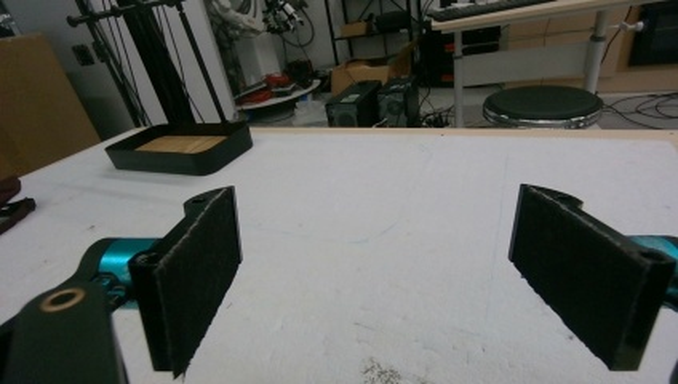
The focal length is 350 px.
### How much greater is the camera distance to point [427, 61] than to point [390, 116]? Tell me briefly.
Something like 0.96 m.

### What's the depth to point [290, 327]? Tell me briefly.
Close to 0.21 m.

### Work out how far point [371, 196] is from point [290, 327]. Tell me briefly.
About 0.15 m apart.

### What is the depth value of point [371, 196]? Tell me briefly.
It's about 0.32 m away.

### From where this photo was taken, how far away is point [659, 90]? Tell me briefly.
Looks like 2.08 m.

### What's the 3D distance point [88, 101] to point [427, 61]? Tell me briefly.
My estimate is 2.31 m.

